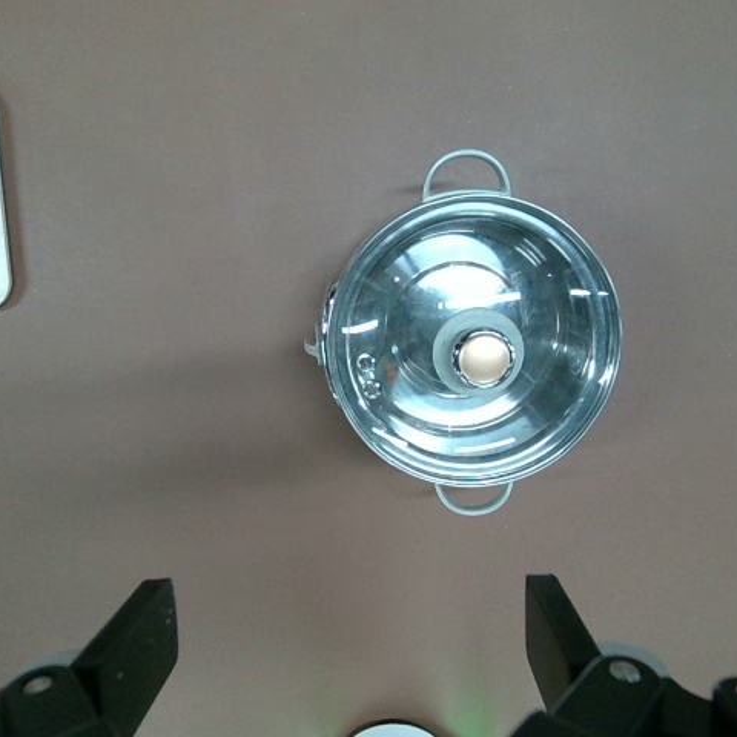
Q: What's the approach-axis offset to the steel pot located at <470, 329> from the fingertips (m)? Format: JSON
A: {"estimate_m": 0.290}
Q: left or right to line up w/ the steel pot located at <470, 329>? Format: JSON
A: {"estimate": "right"}
